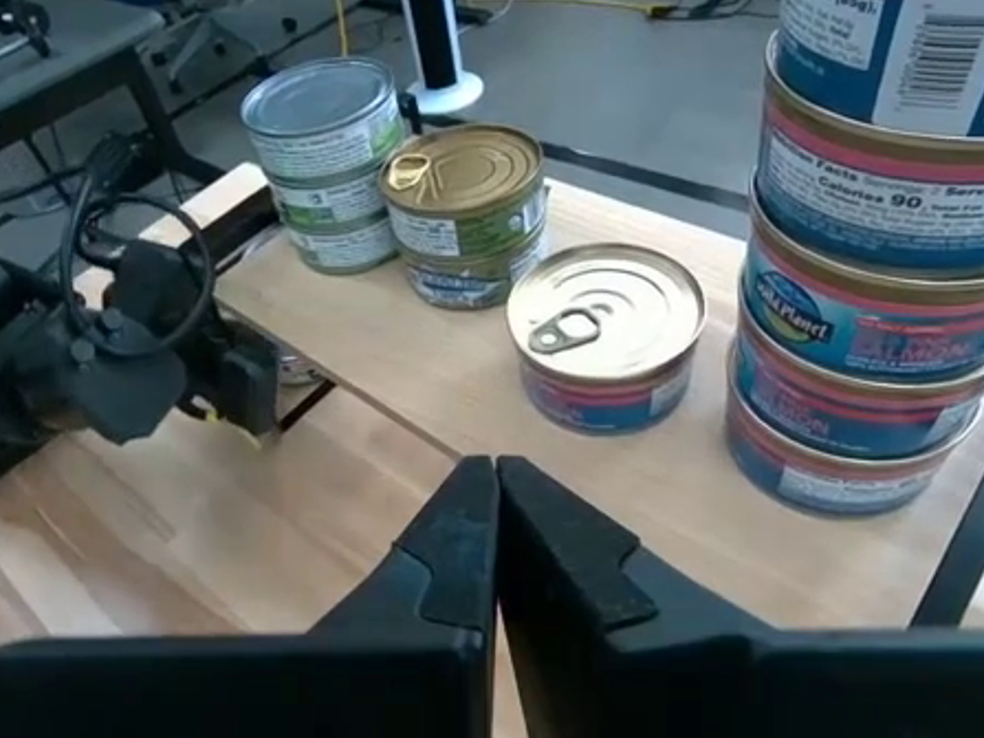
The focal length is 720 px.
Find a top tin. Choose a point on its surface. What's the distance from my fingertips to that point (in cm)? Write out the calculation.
Where the fingertips would meet: at (504, 484), depth ≈ 10.9 cm
Top tin: at (608, 298), depth ≈ 32.2 cm
Forward = object depth - fingertip depth = 32.2 - 10.9 = 21.3 cm
Right of the fingertips ≈ 6.8 cm
Down from the fingertips ≈ -4.8 cm
Distance = sqrt(forward^2 + right^2 + down^2) = sqrt(21.3^2 + 6.8^2 + (-4.8)^2) = 22.9 cm
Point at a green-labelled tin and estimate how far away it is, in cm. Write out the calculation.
Location: (461, 177)
Opposite edges: (385, 200), (541, 186)
Apparent span = sqrt((541 - 385)^2 + (200 - 186)^2) = 157 px
Actual span ≈ 7.8 cm
Distance from the camera = focal length * actual span / apparent span = 720 * 7.8 / 157 = 35.8 cm
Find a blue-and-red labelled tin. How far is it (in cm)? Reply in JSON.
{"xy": [897, 199], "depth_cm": 16.7}
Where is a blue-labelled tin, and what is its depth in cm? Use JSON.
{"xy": [868, 320], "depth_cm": 20.1}
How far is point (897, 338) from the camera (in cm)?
20.1
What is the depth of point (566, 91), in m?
2.62
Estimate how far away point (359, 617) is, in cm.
6.0
